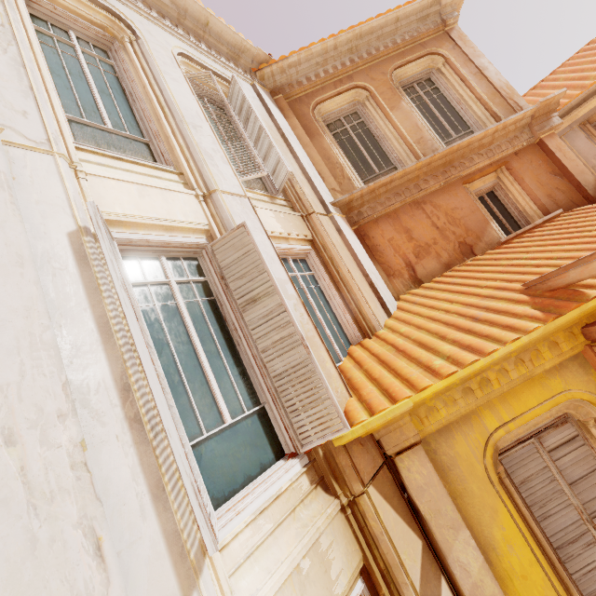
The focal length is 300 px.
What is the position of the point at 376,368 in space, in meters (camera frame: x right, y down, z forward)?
(1.04, 0.93, 3.93)

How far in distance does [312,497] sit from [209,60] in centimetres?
765

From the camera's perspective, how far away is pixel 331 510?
110 inches

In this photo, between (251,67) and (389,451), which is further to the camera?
(251,67)

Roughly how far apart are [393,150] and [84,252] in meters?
7.23

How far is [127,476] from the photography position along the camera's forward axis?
1.79 metres

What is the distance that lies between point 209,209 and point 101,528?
328 centimetres

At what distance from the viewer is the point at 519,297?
3.97m

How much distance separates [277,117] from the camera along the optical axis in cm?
681

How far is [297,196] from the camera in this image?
227 inches

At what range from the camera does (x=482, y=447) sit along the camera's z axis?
139 inches

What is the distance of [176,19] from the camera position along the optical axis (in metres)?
5.59

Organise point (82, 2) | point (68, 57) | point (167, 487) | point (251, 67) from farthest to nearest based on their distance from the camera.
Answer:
point (251, 67)
point (82, 2)
point (68, 57)
point (167, 487)

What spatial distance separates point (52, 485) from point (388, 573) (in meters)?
2.96

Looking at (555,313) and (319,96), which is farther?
(319,96)

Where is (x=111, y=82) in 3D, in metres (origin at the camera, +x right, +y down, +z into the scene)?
(-2.70, -3.12, 4.31)

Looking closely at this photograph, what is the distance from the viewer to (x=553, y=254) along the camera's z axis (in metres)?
4.75

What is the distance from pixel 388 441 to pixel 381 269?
3.75m

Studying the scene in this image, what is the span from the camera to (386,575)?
278cm

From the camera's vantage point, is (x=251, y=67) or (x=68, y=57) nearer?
(x=68, y=57)

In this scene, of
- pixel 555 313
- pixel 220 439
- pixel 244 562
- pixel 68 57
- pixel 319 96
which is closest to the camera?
pixel 244 562

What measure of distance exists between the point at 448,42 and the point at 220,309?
936 cm

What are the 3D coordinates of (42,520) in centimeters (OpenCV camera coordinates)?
(-121, 105, 141)
